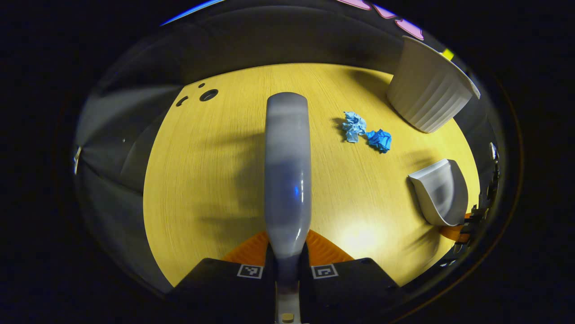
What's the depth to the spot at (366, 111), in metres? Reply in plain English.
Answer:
From the lens, the spot at (366, 111) is about 0.266 metres away.
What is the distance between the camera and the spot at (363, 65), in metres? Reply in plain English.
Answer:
The range from the camera to the spot at (363, 65) is 0.346 metres.
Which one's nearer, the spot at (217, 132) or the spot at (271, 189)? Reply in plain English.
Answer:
Out of the spot at (217, 132) and the spot at (271, 189), closest to the camera is the spot at (271, 189).
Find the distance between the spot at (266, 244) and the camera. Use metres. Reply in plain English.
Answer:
Measured from the camera, the spot at (266, 244) is 0.105 metres away.
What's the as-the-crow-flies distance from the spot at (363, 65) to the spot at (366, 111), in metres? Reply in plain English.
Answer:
The spot at (363, 65) and the spot at (366, 111) are 0.299 metres apart.
